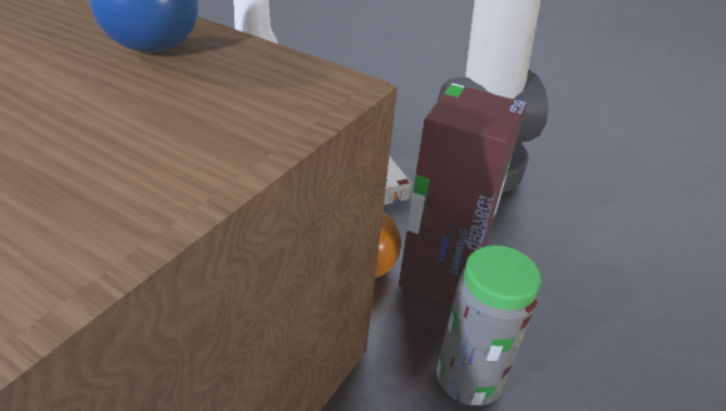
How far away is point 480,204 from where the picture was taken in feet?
1.608

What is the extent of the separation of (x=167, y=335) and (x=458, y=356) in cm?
27.8

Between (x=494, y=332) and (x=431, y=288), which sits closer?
(x=494, y=332)

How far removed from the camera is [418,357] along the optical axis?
20.80 inches

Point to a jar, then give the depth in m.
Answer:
(487, 323), 0.420 m

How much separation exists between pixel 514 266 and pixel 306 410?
19.9cm

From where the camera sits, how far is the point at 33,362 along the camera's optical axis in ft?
0.612

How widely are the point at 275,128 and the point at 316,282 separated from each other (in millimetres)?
110

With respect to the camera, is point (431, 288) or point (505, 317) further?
point (431, 288)

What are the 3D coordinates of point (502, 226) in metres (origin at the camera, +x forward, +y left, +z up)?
(0.682, -0.168, -0.025)

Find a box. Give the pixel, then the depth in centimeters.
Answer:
(457, 187), 49.0 centimeters

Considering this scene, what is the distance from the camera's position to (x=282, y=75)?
35.7cm

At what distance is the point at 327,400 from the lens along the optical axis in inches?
19.15

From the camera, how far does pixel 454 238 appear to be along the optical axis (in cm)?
52.5

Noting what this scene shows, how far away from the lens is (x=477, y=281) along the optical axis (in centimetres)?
41.3

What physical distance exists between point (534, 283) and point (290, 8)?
37.11 inches

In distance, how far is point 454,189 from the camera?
49.3 cm

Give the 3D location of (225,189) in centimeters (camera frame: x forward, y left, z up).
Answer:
(26.4, 6.5, 0.7)
